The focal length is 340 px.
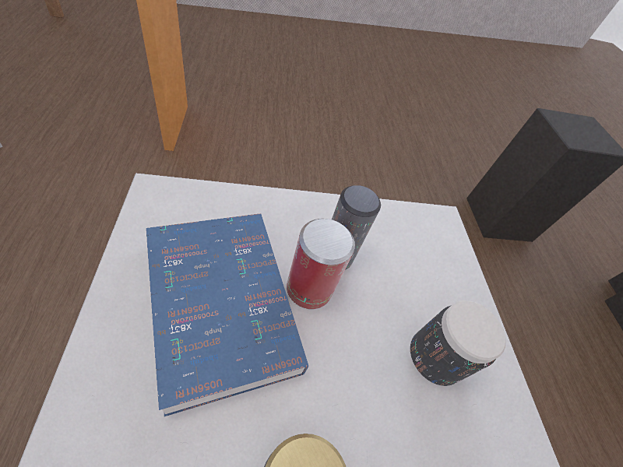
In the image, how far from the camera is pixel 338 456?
0.338m

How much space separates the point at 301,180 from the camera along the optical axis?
1822 millimetres

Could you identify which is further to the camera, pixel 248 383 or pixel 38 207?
pixel 38 207

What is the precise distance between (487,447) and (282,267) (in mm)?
337

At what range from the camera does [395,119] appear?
2.368 m

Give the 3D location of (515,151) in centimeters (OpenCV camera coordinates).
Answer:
(97.5, -39.3, 163.4)

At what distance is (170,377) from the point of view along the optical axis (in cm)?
35.3

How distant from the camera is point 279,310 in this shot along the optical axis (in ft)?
1.381

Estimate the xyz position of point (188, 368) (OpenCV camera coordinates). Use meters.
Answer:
(-0.131, 0.143, 0.361)

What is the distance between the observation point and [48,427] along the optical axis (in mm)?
337

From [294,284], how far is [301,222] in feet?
0.490

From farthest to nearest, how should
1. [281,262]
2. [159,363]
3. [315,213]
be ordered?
[315,213] → [281,262] → [159,363]

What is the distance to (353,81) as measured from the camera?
258.8 centimetres

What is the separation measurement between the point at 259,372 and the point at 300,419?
7.3 cm

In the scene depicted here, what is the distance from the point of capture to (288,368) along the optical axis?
38.0 cm

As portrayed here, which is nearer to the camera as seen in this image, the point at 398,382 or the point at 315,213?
the point at 398,382

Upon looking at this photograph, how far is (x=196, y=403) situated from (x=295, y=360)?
11.4 centimetres
